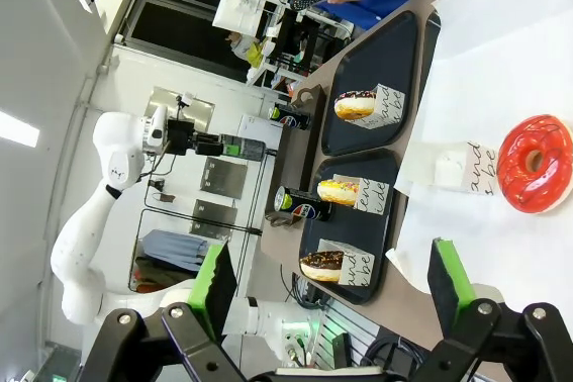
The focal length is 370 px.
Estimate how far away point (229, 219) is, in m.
3.323
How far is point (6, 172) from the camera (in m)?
1.652
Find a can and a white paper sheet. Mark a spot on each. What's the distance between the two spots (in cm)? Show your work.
Can: at (291, 200), depth ≈ 73.2 cm
White paper sheet: at (524, 45), depth ≈ 37.1 cm
Offset in the image plane ≈ 37.4 cm
Depth offset = 73.2 - 37.1 = 36.1 cm
Distance = √(offset in the image plane² + depth offset²) = √(37.4² + 36.1²) = 52.0 cm
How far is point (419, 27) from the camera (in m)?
0.620
